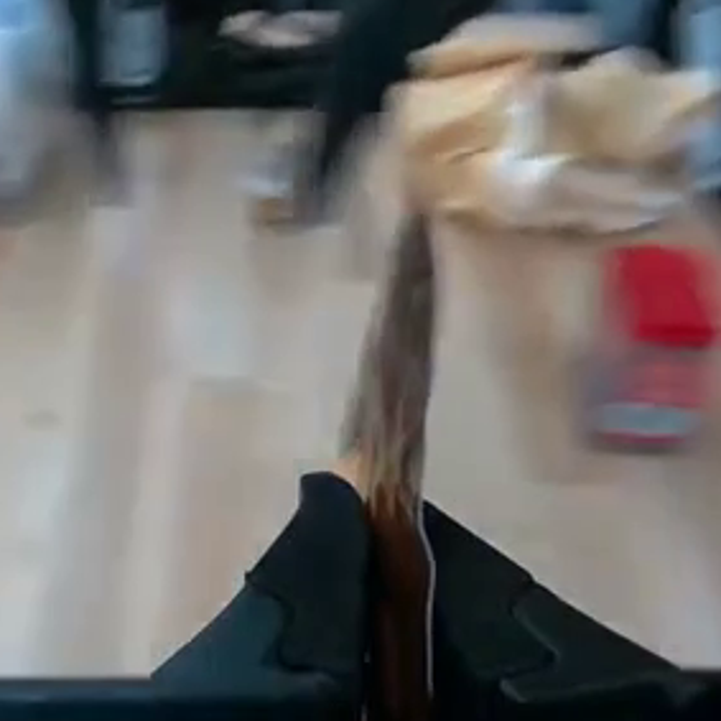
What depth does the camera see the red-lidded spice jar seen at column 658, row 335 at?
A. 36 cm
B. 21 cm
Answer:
A
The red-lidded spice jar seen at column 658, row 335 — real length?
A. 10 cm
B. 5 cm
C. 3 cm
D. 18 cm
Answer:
A
